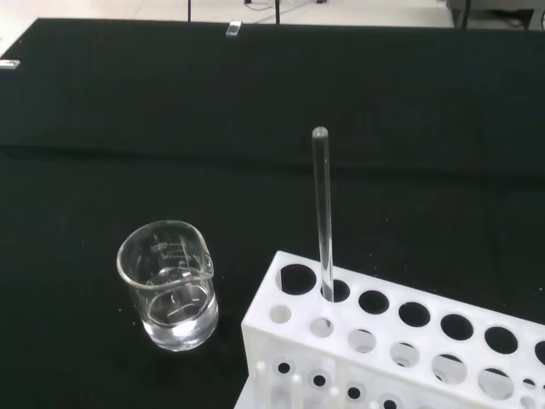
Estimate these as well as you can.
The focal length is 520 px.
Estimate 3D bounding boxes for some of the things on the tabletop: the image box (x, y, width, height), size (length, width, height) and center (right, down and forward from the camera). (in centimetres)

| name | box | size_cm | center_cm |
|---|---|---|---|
| glass beaker | [117, 221, 101, 130] | [6.6, 6.5, 10.0] | [-8.2, 7.0, 43.2] |

